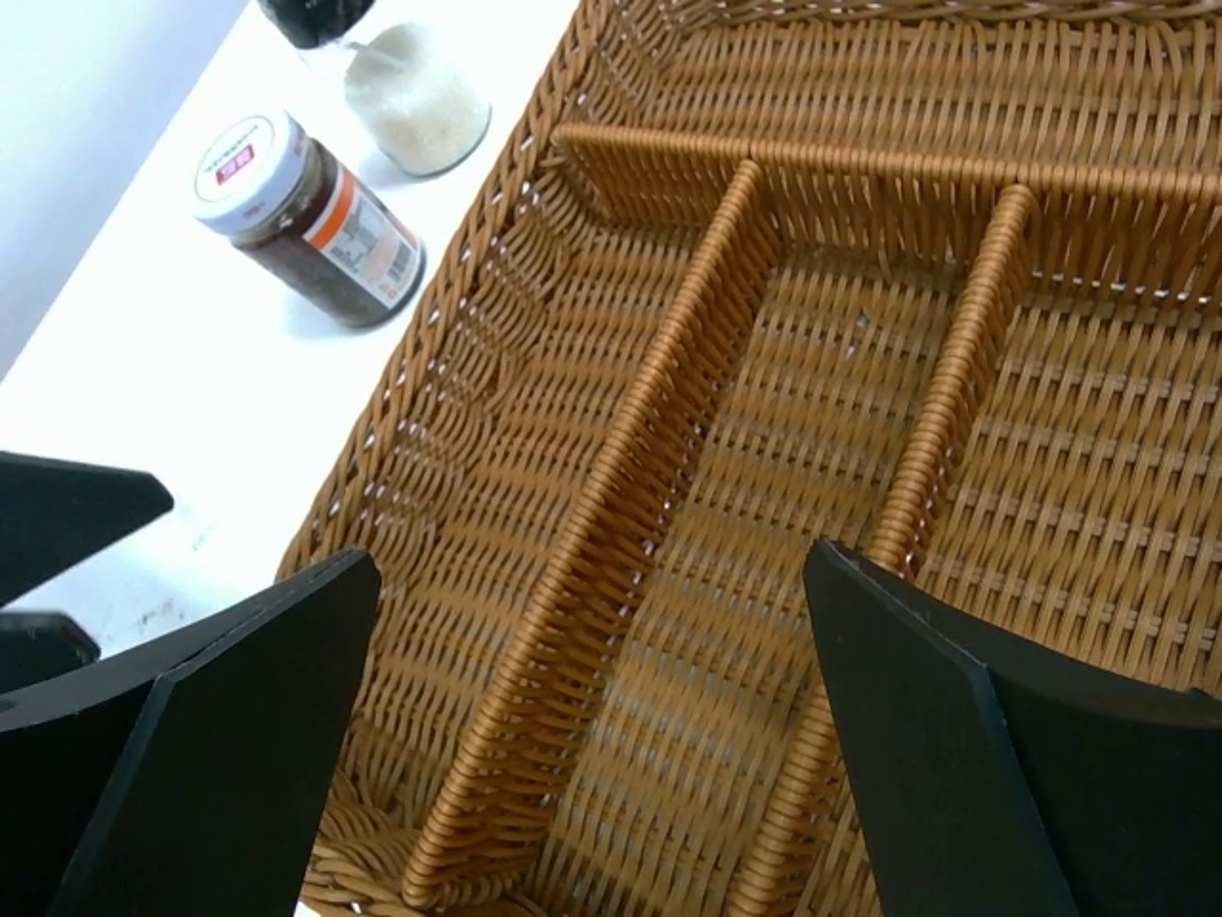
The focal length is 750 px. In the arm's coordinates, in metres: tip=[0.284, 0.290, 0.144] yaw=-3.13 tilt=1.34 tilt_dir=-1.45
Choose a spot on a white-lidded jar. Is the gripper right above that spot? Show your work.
White-lidded jar: pixel (306, 211)
Where the gripper would land: (743, 664)
Error right in the image ≈ -0.159 m
Error up in the image ≈ 0.194 m
Image right, in the arm's axes = (cos(yaw), sin(yaw)) = (cos(-3.13), sin(-3.13)) = (-1.000, -0.012)
Image up, in the arm's axes = (-sin(yaw), cos(yaw)) = (0.012, -1.000)
Move = error right × image right + error up × image up = -0.159 × (-1.000, -0.012) + 0.194 × (0.012, -1.000) = (0.161, -0.192) m
Target = tip + move = (0.284, 0.290) + (0.161, -0.192) = (0.445, 0.098) m
Length of the move = √(0.161² + (-0.192)²) = 0.251 m
Lined up (within 0.02 m)? 0.251 ≥ 0.02, so no
